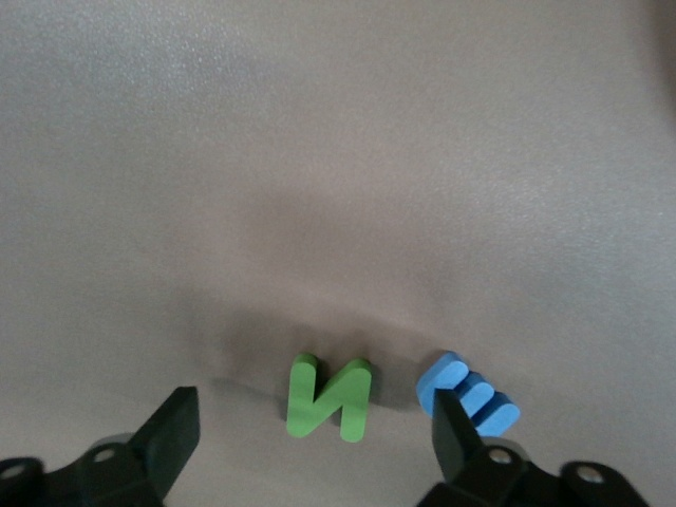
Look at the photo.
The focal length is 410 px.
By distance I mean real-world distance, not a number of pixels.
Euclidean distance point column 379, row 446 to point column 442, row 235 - 90 mm
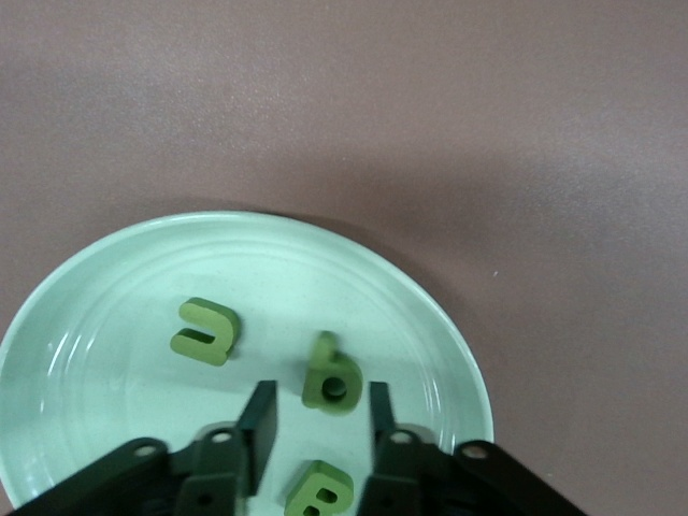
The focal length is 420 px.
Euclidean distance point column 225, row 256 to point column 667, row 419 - 212 mm
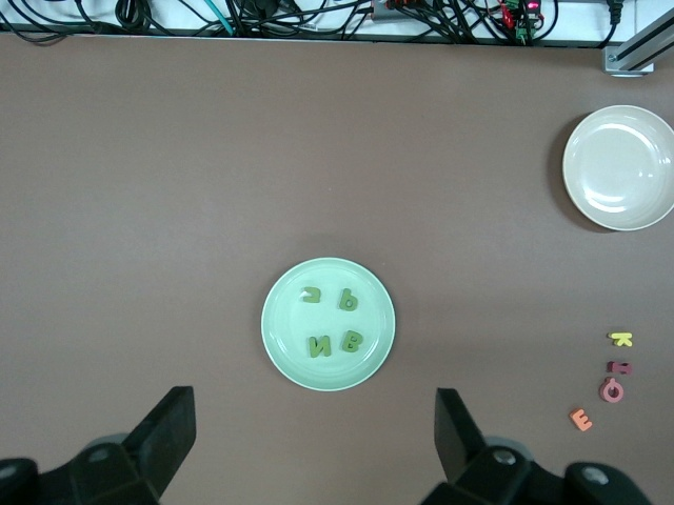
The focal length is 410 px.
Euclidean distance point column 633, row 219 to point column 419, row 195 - 347 mm
